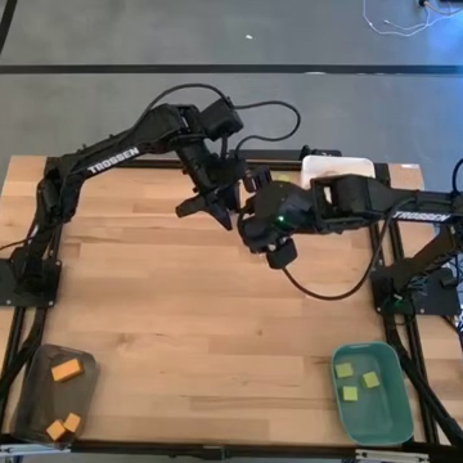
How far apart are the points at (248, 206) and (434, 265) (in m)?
0.406
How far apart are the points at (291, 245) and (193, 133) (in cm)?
26.7
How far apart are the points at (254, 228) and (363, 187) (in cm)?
17.9
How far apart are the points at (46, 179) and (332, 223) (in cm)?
51.6
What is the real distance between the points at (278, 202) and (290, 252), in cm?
18.5
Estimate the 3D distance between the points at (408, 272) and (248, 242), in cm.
43.5
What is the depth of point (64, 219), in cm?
75.8
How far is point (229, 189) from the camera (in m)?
0.801
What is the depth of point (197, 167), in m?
0.756
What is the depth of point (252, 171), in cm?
69.7
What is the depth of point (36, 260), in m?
0.897
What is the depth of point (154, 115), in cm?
69.3
